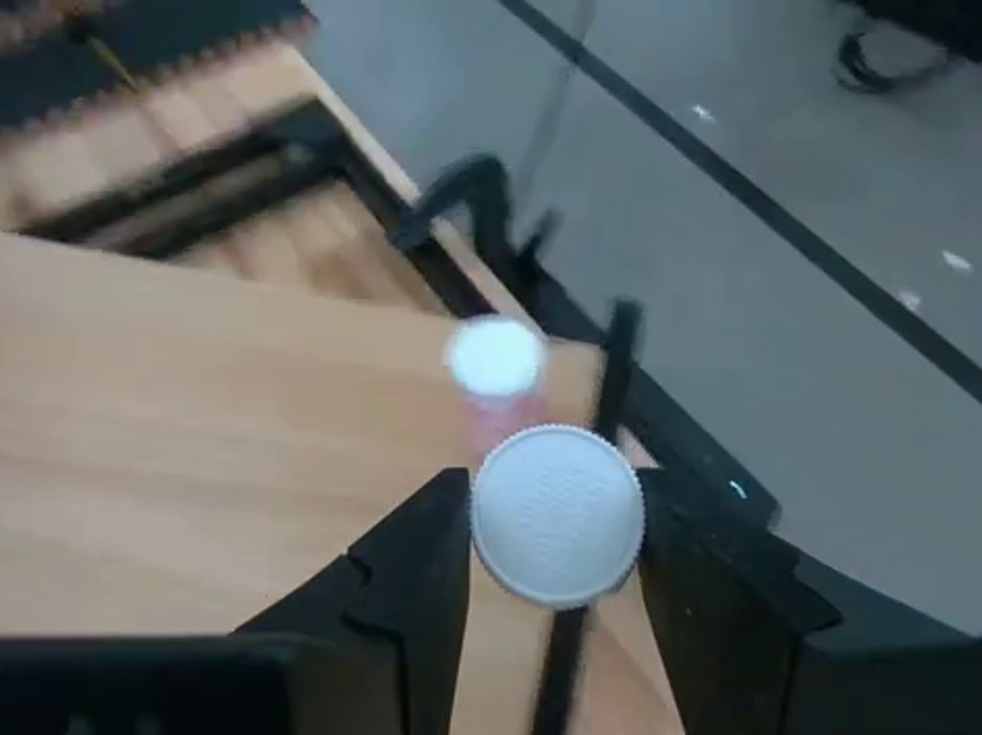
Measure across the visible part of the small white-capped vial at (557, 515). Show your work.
Actual size ≈ 2.6 cm
Endpoints: (557, 424), (557, 609)
Size in the image = 609 − 424 = 185 px
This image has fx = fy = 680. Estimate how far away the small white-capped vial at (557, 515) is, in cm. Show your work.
Distance = focal length × actual size ÷ size in the image = 680 × 2.6 ÷ 185 = 9.6 cm
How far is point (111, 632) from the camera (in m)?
0.219
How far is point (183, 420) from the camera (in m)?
0.255
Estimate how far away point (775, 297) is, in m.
1.457
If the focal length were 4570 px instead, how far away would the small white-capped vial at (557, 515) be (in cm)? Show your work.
Distance = focal length × actual size ÷ size in the image = 4570 × 2.6 ÷ 185 = 64.2 cm
